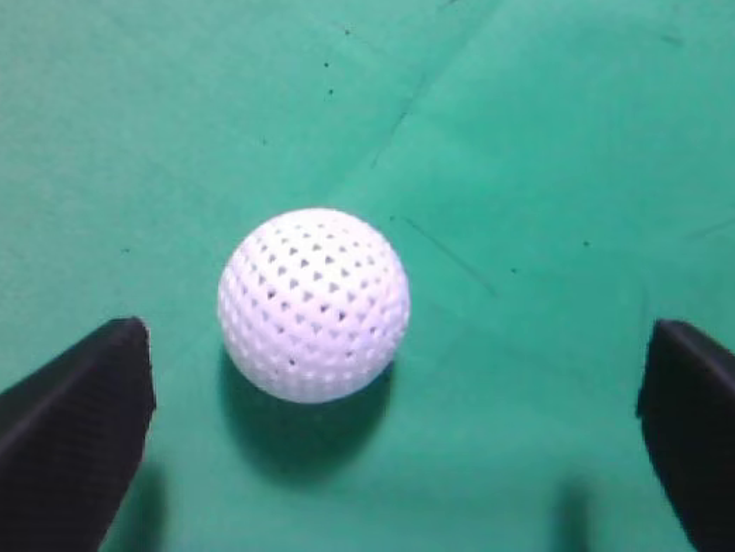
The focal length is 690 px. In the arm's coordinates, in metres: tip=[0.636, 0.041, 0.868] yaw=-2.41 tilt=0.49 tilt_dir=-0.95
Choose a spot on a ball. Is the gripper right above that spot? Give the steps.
Ball: pixel (313, 303)
Where the gripper would land: (398, 363)
Gap right in the picture ≈ -0.015 m
Gap up in the picture ≈ 0.011 m
Picture right, in the arm's axes = (cos(yaw), sin(yaw)) = (cos(-2.41), sin(-2.41)) = (-0.744, -0.668)
Picture up, in the arm's axes = (-sin(yaw), cos(yaw)) = (0.668, -0.744)
Move = gap right × picture right + gap up × picture up = -0.015 × (-0.744, -0.668) + 0.011 × (0.668, -0.744) = (0.019, 0.002) m
Target = tip + move = (0.636, 0.041) + (0.019, 0.002) = (0.655, 0.043) m
Distance to move = √(0.019² + 0.002²) = 0.019 m
Lined up (within 0.02 m)? 0.019 < 0.02, so yes
